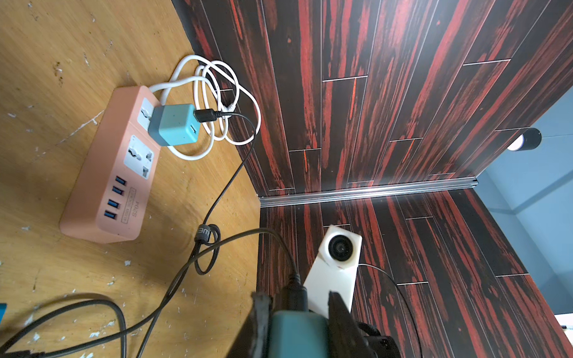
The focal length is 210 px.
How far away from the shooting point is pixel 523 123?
2.111 feet

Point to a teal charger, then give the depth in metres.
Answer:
(296, 338), 0.066 metres

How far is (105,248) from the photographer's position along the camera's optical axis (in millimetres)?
215

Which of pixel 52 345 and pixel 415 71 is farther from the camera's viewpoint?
pixel 415 71

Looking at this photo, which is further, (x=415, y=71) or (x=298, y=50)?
(x=415, y=71)

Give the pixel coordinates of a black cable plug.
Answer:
(294, 295)

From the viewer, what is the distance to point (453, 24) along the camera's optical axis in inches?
16.43

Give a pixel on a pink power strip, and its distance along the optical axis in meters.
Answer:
(116, 174), 0.203 meters

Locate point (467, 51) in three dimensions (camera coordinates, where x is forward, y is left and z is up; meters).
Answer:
(0.459, -0.403, 0.266)

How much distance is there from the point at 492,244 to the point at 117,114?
1112 mm

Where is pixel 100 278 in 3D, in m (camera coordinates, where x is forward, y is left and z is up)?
(0.207, 0.176, -0.089)

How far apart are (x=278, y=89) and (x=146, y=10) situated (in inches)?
11.13

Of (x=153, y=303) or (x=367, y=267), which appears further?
(x=367, y=267)

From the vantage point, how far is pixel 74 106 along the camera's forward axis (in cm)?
20.1

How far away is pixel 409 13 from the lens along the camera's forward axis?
15.82 inches

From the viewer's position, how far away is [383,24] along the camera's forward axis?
41.7 centimetres

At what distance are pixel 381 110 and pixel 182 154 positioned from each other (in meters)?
0.514

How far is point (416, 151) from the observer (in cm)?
73.5

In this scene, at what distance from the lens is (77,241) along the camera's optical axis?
19.2 cm

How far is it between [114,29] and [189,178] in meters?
0.203
